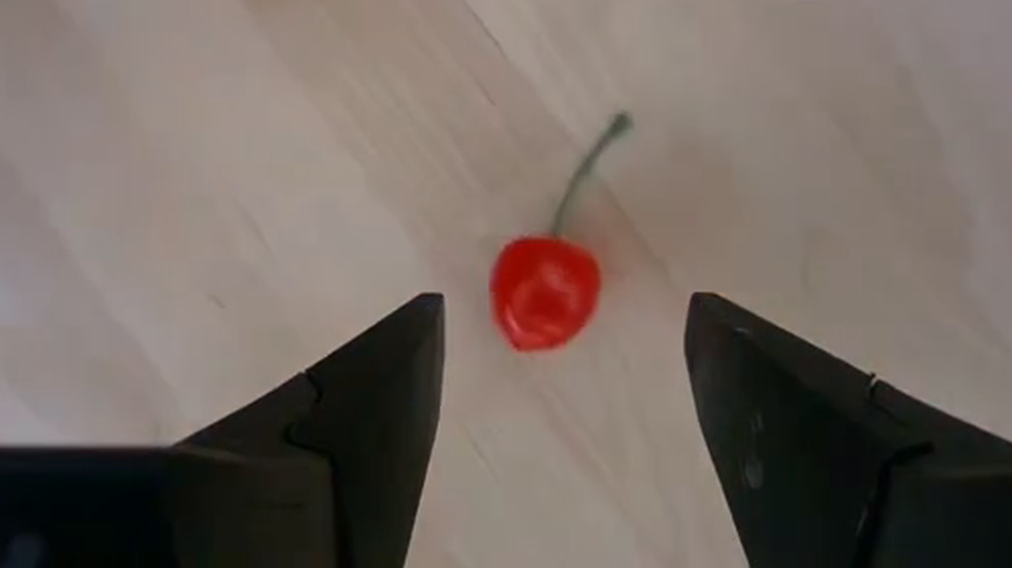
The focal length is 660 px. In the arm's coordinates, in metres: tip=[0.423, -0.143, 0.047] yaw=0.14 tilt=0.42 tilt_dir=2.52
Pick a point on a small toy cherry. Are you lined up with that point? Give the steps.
Small toy cherry: at (548, 270)
Spot straight below the gripper: (597, 297)
Gap right in the image ~ -0.009 m
Gap up in the image ~ 0.005 m
Image right, in the arm's axes = (cos(yaw), sin(yaw)) = (cos(0.14), sin(0.14)) = (0.990, 0.140)
Image up, in the arm's axes = (-sin(yaw), cos(yaw)) = (-0.140, 0.990)
Move = gap right * image right + gap up * image up = -0.009 * (0.990, 0.140) + 0.005 * (-0.140, 0.990) = (-0.010, 0.004) m
Target = tip + move = (0.423, -0.143) + (-0.010, 0.004) = (0.413, -0.139) m
Distance to move = sqrt((-0.010)**2 + 0.004**2) = 0.011 m
Lined up (within 0.02 m)? 0.011 < 0.02, so yes
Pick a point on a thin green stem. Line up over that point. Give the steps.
Thin green stem: at (619, 124)
Spot straight below the gripper: (597, 297)
Gap right in the image ~ 0.002 m
Gap up in the image ~ 0.035 m
Image right, in the arm's axes = (cos(yaw), sin(yaw)) = (cos(0.14), sin(0.14)) = (0.990, 0.140)
Image up, in the arm's axes = (-sin(yaw), cos(yaw)) = (-0.140, 0.990)
Move = gap right * image right + gap up * image up = 0.002 * (0.990, 0.140) + 0.035 * (-0.140, 0.990) = (-0.003, 0.035) m
Target = tip + move = (0.423, -0.143) + (-0.003, 0.035) = (0.420, -0.108) m
Distance to move = sqrt((-0.003)**2 + 0.035**2) = 0.035 m
Lined up already (within 0.02 m)? 0.035 >= 0.02, so no
